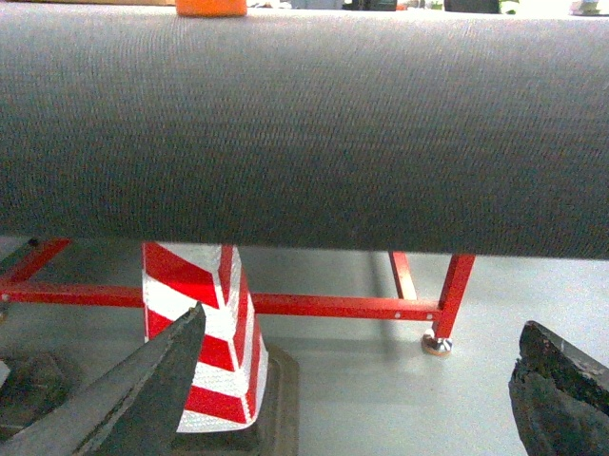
[request] Is the distance from the camera to the spot at pixel (564, 402) smaller than the distance from the camera to the spot at pixel (69, 142)? (yes/no)
[reply] yes
[request] Give me the range from the camera to the spot at pixel (50, 80).
[reply] 12.9 centimetres
[request] Report the depth value at the spot at pixel (119, 60).
[reply] 13.3 centimetres
[request] distance from camera to the spot at pixel (347, 135)?
[reply] 13.1 centimetres
[request] How far from the camera would you say the spot at pixel (163, 58) is?
[reply] 13.5 centimetres
[request] Distance between the spot at pixel (119, 60) and the spot at pixel (69, 142) please
[reply] 3.4 centimetres
